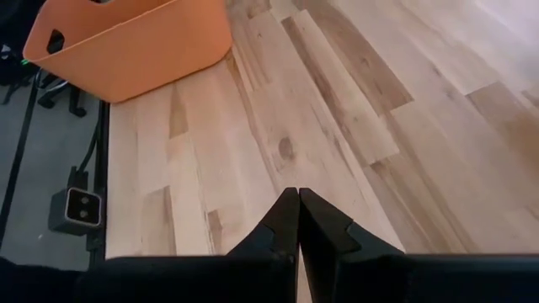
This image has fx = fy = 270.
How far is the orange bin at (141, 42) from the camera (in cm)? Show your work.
Physical size ≈ 27.1 cm
Edges: (24, 51), (227, 51)
Size in the image = 227 - 24 = 203 px
Distance from the camera = focal length · physical size / size in the image = 270 · 27.1 / 203 = 36.0 cm
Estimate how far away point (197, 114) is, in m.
0.389
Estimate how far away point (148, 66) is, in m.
0.390
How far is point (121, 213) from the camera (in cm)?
34.8
